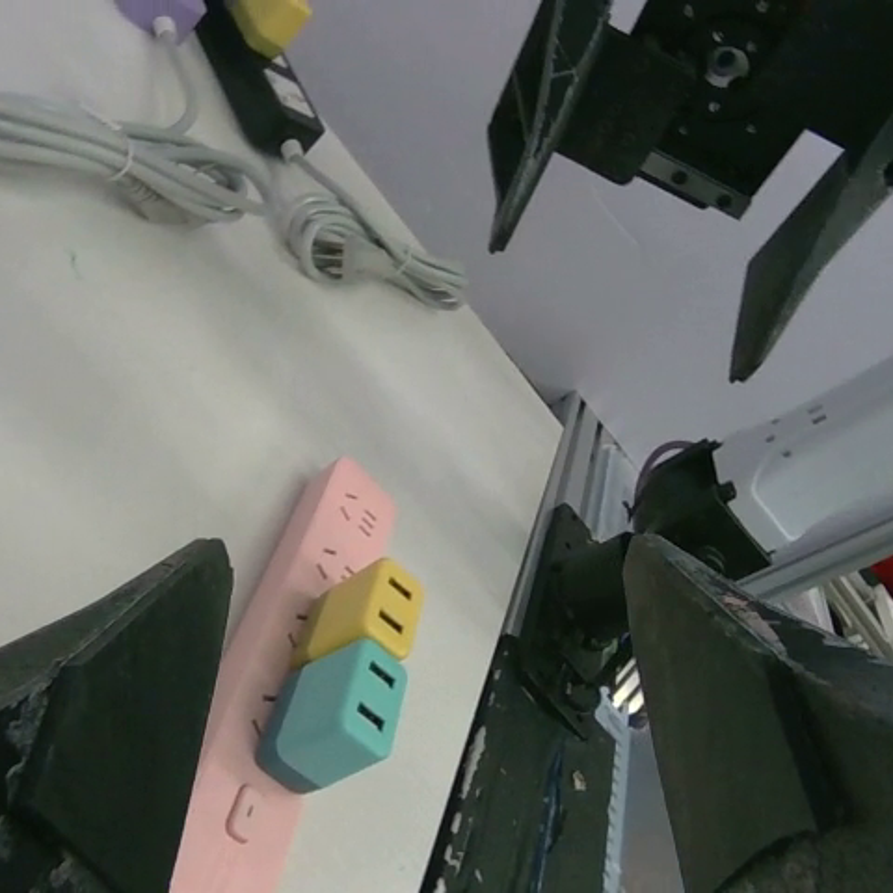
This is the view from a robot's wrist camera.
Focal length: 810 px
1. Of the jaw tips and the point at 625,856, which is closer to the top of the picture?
The jaw tips are nearer the top of the picture than the point at 625,856.
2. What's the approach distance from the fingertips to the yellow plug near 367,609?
The yellow plug near 367,609: 6.4 centimetres.
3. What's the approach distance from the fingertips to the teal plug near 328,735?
The teal plug near 328,735: 1.4 centimetres.
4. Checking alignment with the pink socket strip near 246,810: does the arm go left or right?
Confirmed: left.
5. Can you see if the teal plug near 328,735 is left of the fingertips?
yep
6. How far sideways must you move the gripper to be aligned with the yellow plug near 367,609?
2.4 centimetres left, approximately.
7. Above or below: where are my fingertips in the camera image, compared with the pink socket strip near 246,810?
The fingertips appear above the pink socket strip near 246,810 in the camera image.
